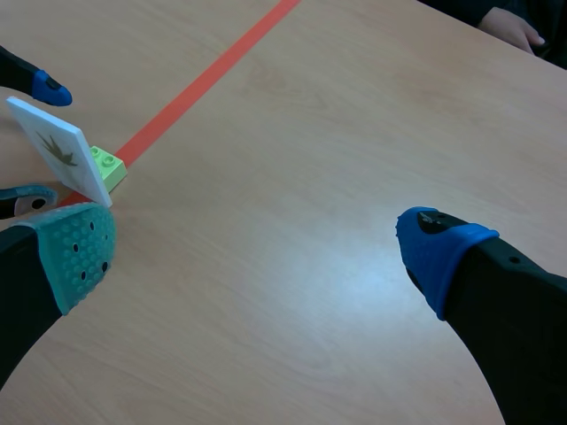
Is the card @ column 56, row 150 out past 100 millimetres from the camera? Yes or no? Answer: Yes
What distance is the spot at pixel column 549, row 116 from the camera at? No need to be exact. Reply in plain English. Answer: 447 millimetres.
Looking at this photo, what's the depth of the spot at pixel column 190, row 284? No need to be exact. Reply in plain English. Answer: The depth is 286 millimetres.
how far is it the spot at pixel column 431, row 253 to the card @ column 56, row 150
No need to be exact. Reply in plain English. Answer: Best guess: 264 millimetres.
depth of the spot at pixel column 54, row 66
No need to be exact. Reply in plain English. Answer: It's 369 millimetres away.
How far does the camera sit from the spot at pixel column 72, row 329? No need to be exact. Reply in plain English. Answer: Approximately 257 millimetres.
